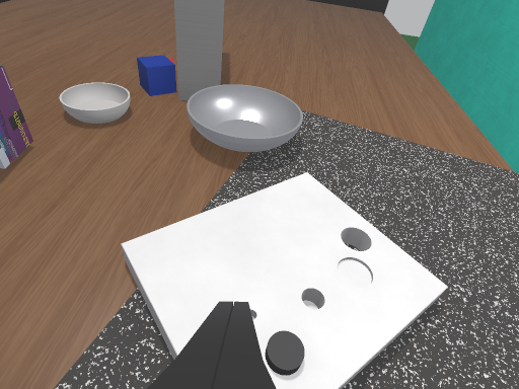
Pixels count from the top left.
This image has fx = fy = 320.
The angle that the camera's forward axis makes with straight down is 49°.
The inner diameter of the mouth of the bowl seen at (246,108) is 6 inches.
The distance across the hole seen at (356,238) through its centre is 1 inch.
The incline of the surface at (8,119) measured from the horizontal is 90°.
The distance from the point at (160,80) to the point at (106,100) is 3 inches.
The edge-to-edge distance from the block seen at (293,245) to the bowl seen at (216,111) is 2 inches.
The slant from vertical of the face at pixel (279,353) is 90°.
